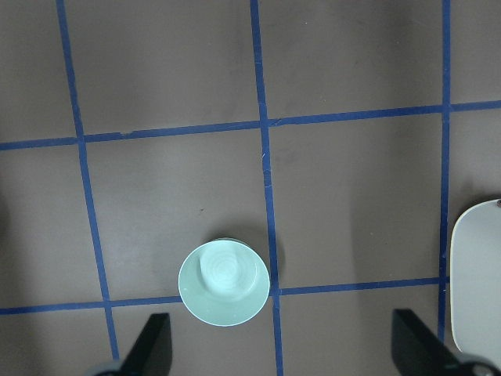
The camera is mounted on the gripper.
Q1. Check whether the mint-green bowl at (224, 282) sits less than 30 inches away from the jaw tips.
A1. yes

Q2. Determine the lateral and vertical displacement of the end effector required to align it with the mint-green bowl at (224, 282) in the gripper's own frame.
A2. left: 2.1 inches, then down: 4.3 inches

